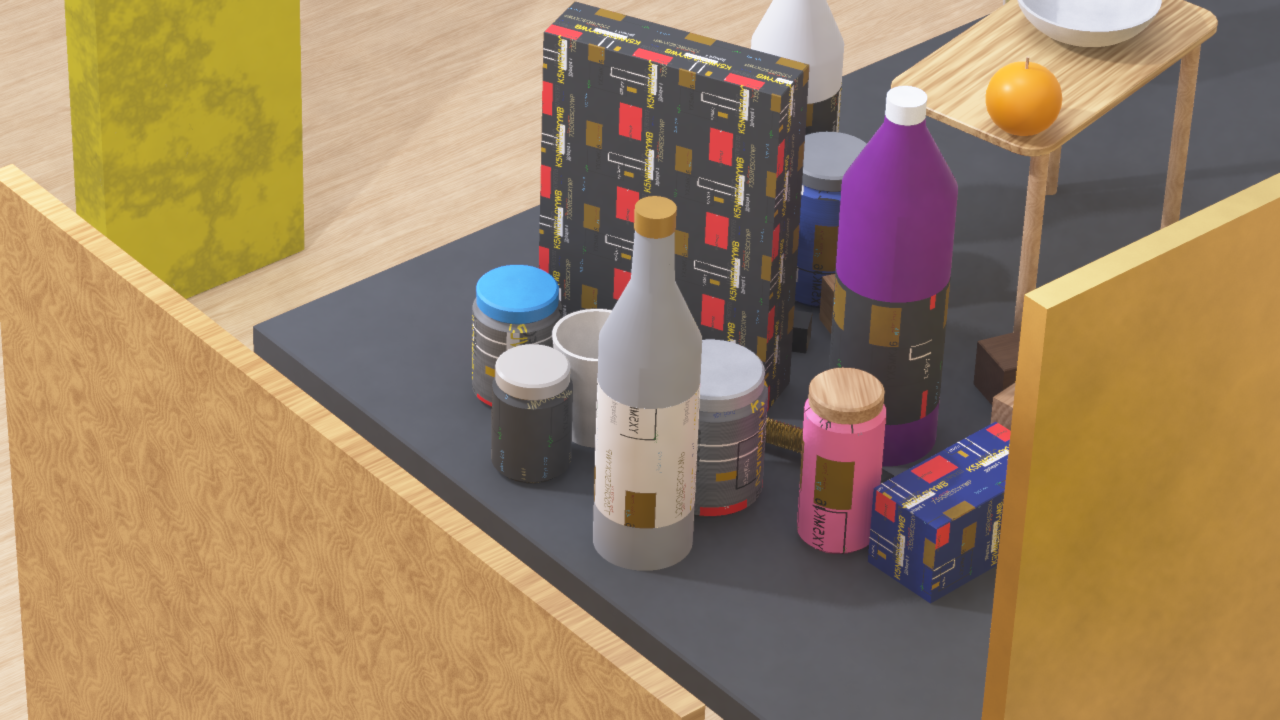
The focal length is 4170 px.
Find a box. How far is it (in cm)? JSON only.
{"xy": [683, 149], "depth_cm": 319.6}
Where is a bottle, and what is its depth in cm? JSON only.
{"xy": [647, 407], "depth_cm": 305.0}
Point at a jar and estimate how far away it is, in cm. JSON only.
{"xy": [532, 414], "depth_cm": 317.6}
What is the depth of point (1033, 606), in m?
2.710
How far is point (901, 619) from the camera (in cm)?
309.8
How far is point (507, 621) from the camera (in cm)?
277.1
